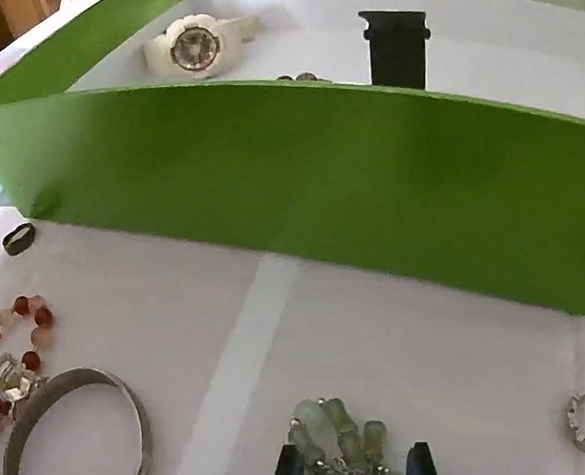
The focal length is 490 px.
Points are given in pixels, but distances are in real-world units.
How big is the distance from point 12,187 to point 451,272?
0.682 ft

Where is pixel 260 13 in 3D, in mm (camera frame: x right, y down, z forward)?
(-27, -161, 321)

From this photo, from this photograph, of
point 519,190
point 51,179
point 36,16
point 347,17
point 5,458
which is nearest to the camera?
point 519,190

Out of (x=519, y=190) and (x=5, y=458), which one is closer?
(x=519, y=190)

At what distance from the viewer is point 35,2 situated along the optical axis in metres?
2.635

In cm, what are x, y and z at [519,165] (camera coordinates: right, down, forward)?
(5.6, -2.0, 11.2)

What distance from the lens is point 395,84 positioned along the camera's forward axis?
15.7 cm

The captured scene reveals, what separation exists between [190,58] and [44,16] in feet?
10.590

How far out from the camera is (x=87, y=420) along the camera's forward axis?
0.150 metres

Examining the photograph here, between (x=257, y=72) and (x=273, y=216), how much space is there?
0.154m

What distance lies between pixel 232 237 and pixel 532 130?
0.115 meters

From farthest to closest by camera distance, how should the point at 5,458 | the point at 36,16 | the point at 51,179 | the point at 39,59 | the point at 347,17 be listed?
1. the point at 36,16
2. the point at 347,17
3. the point at 39,59
4. the point at 51,179
5. the point at 5,458

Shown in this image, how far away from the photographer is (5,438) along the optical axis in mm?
151

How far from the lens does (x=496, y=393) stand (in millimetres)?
131

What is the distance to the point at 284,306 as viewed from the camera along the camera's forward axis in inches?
6.58

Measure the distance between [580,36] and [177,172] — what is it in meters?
0.235

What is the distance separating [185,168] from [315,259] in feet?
0.186

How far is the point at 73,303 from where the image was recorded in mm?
189

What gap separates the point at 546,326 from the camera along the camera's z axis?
0.142 meters

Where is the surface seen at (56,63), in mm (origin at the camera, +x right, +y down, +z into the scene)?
(-132, -102, 239)

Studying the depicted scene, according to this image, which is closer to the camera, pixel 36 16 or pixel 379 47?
pixel 379 47

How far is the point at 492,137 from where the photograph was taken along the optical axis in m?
0.110

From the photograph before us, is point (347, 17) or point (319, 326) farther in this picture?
point (347, 17)
